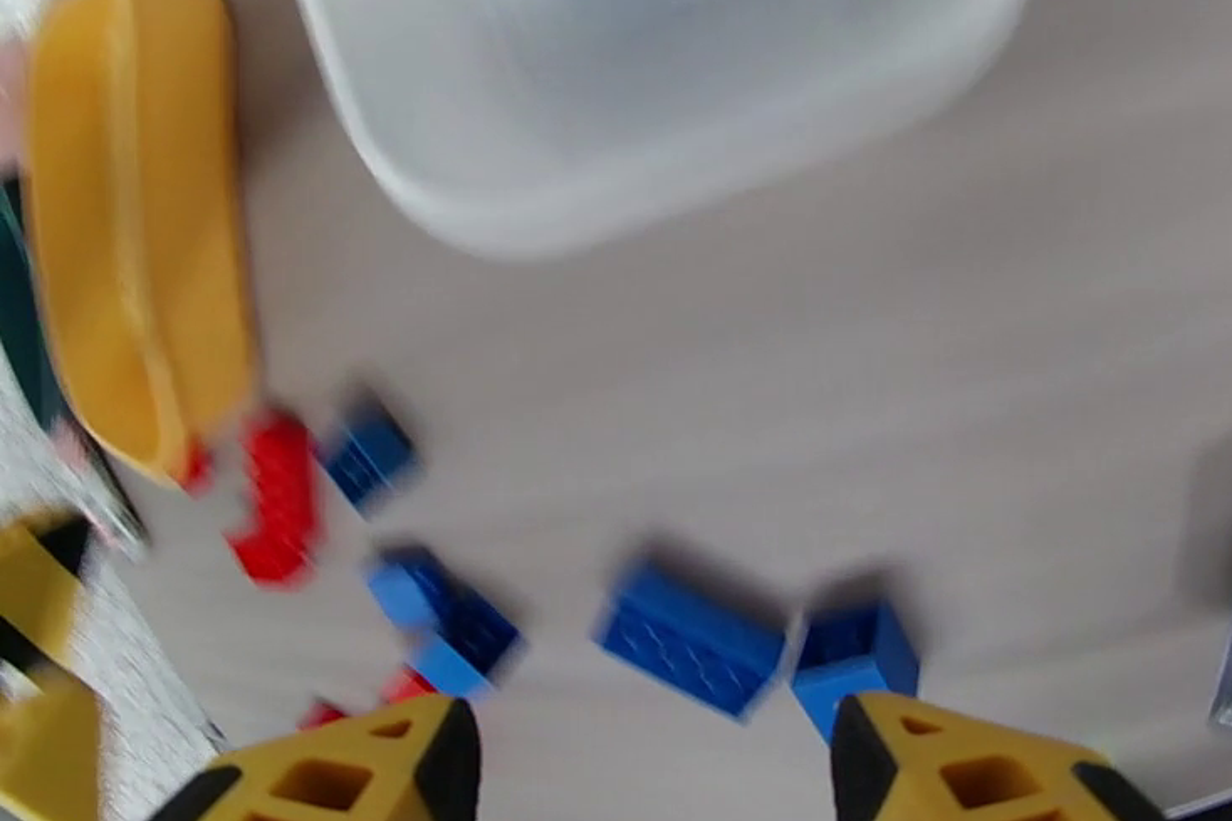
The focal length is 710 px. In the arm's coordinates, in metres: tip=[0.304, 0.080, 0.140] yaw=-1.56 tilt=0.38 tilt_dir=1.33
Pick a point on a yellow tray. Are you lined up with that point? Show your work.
Yellow tray: pixel (133, 153)
Spot straight below the gripper: (837, 392)
Gap right in the picture ≈ -0.243 m
Gap up in the picture ≈ 0.089 m
Picture right, in the arm's axes = (cos(yaw), sin(yaw)) = (cos(-1.56), sin(-1.56)) = (0.011, -1.000)
Picture up, in the arm's axes = (-sin(yaw), cos(yaw)) = (1.000, 0.011)
Move = gap right × picture right + gap up × picture up = -0.243 × (0.011, -1.000) + 0.089 × (1.000, 0.011) = (0.086, 0.244) m
Goal = tip + move = (0.304, 0.080) + (0.086, 0.244) = (0.390, 0.324) m
Length of the move = √(0.086² + 0.244²) = 0.259 m
Lined up (within 0.02 m)? 0.259 ≥ 0.02, so no
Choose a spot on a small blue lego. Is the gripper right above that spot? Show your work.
Small blue lego: pixel (370, 454)
Spot straight below the gripper: (837, 392)
Gap right in the picture ≈ -0.168 m
Gap up in the picture ≈ -0.041 m
Picture right, in the arm's axes = (cos(yaw), sin(yaw)) = (cos(-1.56), sin(-1.56)) = (0.011, -1.000)
Picture up, in the arm's axes = (-sin(yaw), cos(yaw)) = (1.000, 0.011)
Move = gap right × picture right + gap up × picture up = -0.168 × (0.011, -1.000) + (-0.041) × (1.000, 0.011) = (-0.043, 0.168) m
Goal = tip + move = (0.304, 0.080) + (-0.043, 0.168) = (0.261, 0.248) m
Length of the move = √((-0.043)² + 0.168²) = 0.173 m
Lined up (within 0.02 m)? 0.173 ≥ 0.02, so no
